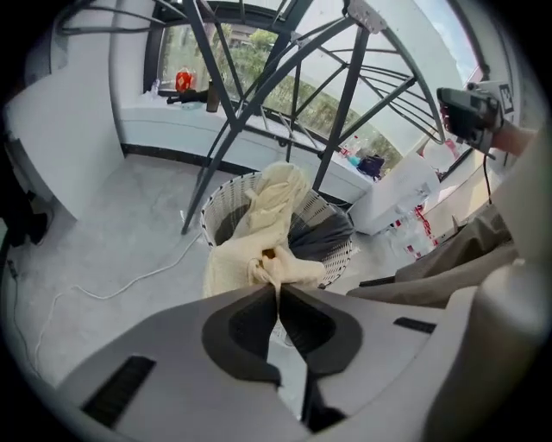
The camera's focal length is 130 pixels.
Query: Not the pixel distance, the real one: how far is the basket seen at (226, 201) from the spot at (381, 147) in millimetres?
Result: 1599 mm
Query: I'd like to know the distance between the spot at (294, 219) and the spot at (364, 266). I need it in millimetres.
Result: 961 mm
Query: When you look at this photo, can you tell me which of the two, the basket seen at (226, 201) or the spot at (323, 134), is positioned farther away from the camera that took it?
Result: the spot at (323, 134)
